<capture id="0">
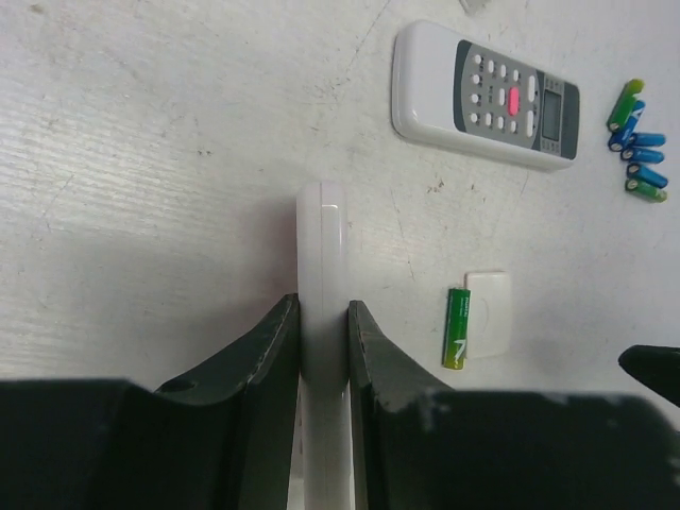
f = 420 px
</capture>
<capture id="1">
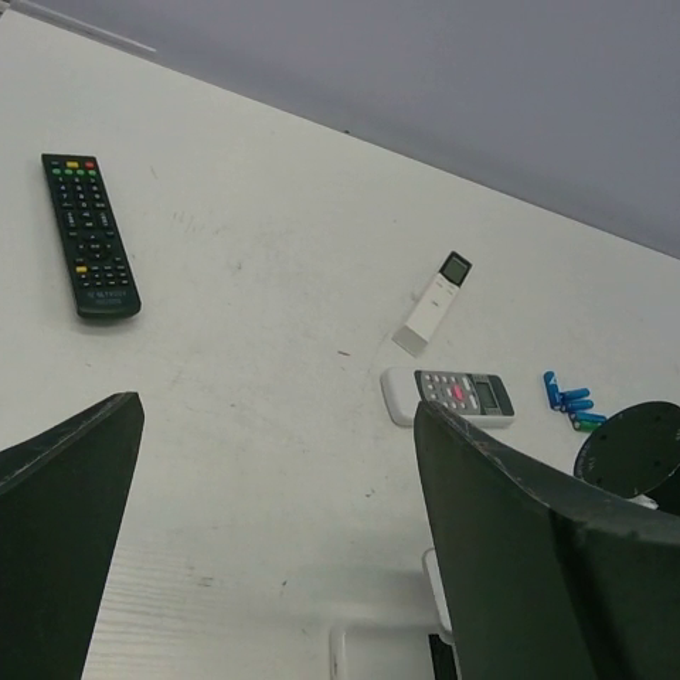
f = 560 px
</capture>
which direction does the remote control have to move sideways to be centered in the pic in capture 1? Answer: Right.
